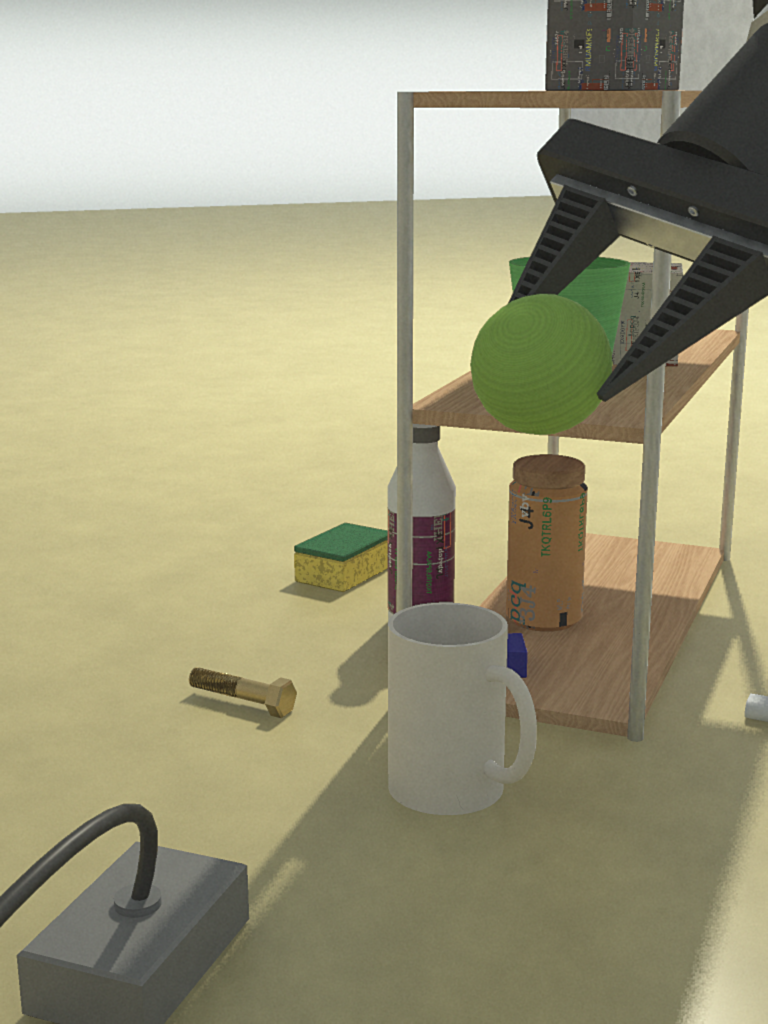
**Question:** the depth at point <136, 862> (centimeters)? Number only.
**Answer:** 74.6

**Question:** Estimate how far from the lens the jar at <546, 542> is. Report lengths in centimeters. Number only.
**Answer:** 110.6

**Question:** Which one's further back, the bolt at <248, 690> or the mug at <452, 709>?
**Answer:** bolt

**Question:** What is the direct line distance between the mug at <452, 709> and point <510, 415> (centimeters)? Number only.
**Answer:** 31.4

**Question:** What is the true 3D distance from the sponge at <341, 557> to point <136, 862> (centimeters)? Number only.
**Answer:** 52.7

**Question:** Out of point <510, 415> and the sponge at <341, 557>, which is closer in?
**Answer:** point <510, 415>

